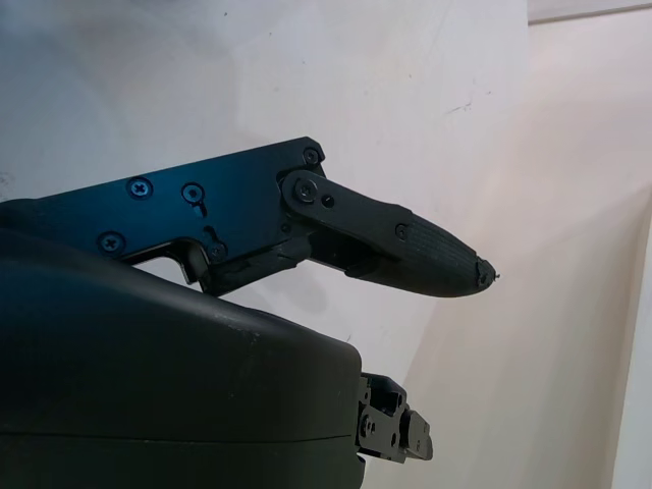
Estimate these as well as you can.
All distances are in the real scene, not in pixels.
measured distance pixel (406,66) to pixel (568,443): 744 millimetres
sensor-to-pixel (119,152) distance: 204 millimetres
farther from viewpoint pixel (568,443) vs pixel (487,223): Pixel (487,223)
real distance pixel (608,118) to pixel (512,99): 523 millimetres
